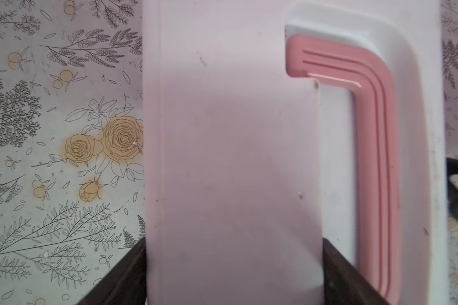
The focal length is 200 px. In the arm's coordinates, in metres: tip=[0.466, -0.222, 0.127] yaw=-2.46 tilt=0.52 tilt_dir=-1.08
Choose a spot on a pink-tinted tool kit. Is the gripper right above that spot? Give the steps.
Pink-tinted tool kit: at (292, 85)
Spot straight below the gripper: (220, 190)
Gap right in the image ≈ 0.023 m
Gap up in the image ≈ 0.069 m
Image right, in the arm's axes = (cos(yaw), sin(yaw)) = (cos(-2.46), sin(-2.46)) = (-0.777, -0.630)
Image up, in the arm's axes = (-sin(yaw), cos(yaw)) = (0.630, -0.777)
Move = gap right × image right + gap up × image up = 0.023 × (-0.777, -0.630) + 0.069 × (0.630, -0.777) = (0.026, -0.068) m
Goal = tip + move = (0.466, -0.222) + (0.026, -0.068) = (0.492, -0.290) m
Distance to move = √(0.026² + (-0.068)²) = 0.073 m
Lined up (within 0.02 m)? 0.073 ≥ 0.02, so no
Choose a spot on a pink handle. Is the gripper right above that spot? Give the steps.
Pink handle: at (344, 66)
Spot straight below the gripper: (220, 190)
Gap right in the image ≈ 0.049 m
Gap up in the image ≈ 0.078 m
Image right, in the arm's axes = (cos(yaw), sin(yaw)) = (cos(-2.46), sin(-2.46)) = (-0.777, -0.630)
Image up, in the arm's axes = (-sin(yaw), cos(yaw)) = (0.630, -0.777)
Move = gap right × image right + gap up × image up = 0.049 × (-0.777, -0.630) + 0.078 × (0.630, -0.777) = (0.011, -0.091) m
Goal = tip + move = (0.466, -0.222) + (0.011, -0.091) = (0.477, -0.313) m
Distance to move = √(0.011² + (-0.091)²) = 0.092 m
Lined up (within 0.02 m)? 0.092 ≥ 0.02, so no
